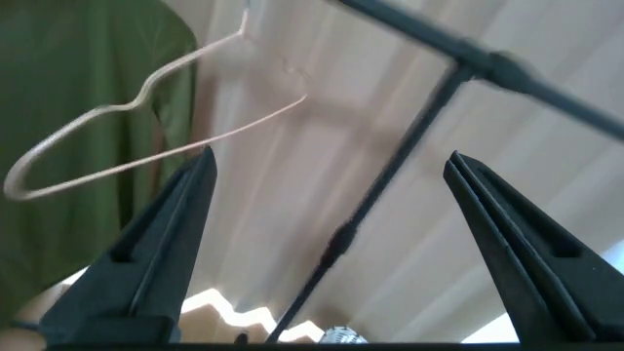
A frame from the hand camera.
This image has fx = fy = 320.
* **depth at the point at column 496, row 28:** 59.8 centimeters
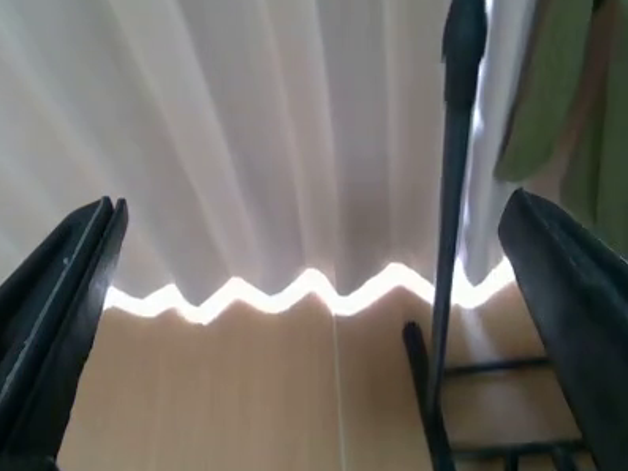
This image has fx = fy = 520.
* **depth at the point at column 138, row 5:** 65.6 centimeters
